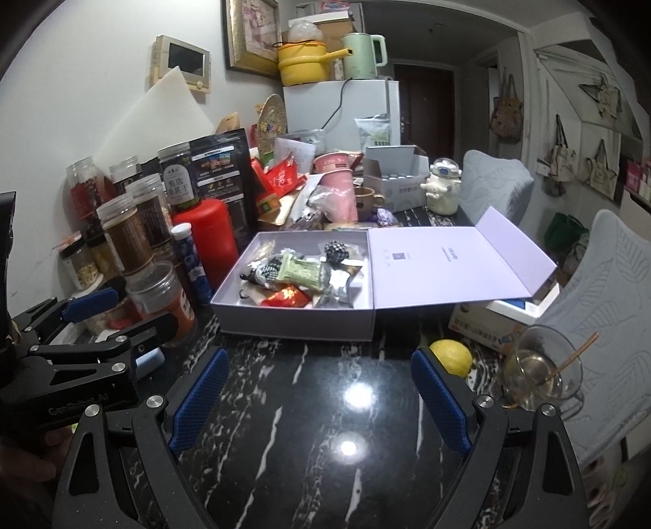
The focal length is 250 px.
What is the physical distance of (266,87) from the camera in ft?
2.917

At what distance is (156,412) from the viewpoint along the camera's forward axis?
63mm

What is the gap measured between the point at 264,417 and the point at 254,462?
0.056 meters

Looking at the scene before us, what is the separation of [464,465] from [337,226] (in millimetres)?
485

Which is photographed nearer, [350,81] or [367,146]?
[367,146]

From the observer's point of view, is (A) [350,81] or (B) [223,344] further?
(A) [350,81]

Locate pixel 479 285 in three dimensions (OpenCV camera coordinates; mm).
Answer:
(212, 10, 286)

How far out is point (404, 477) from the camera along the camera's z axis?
176 millimetres

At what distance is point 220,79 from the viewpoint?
596 mm

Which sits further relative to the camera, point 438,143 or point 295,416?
point 438,143

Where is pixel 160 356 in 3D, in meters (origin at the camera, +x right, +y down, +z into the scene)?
(-0.234, 0.115, 0.299)

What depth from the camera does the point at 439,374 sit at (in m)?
0.090

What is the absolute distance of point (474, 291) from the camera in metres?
0.279

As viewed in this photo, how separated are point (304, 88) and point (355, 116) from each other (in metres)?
0.263

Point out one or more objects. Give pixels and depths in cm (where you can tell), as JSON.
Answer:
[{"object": "stick", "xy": [578, 350]}, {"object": "red packet", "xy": [287, 300], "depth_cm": 36.0}, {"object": "open lilac box", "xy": [297, 321], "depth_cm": 31.9}, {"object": "green packet", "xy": [301, 271], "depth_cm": 39.6}, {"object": "lemon", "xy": [450, 358], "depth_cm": 23.2}]

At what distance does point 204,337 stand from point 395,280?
0.294 metres

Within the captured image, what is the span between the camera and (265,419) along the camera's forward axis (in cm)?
24.3

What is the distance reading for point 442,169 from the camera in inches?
23.14
